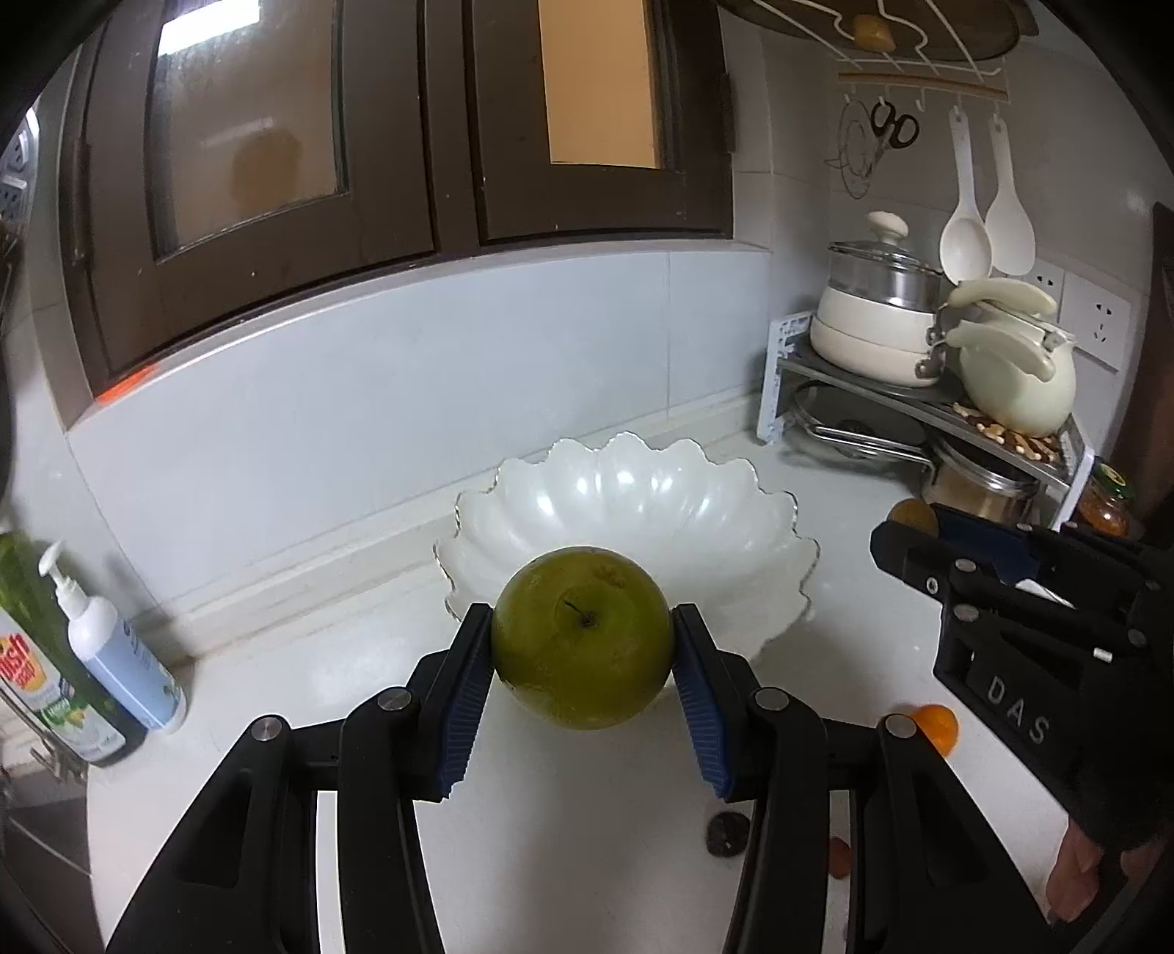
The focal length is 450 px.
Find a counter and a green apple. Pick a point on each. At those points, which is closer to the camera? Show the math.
Counter: at (294, 698), depth ≈ 28.3 cm
Green apple: at (584, 635), depth ≈ 9.6 cm
Compare the depths: 9.6 < 28.3
Closer: green apple
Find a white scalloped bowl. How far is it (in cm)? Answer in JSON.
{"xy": [624, 507], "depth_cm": 43.8}
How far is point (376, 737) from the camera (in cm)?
6.1
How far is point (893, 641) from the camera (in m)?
0.29
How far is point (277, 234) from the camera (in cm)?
26.9
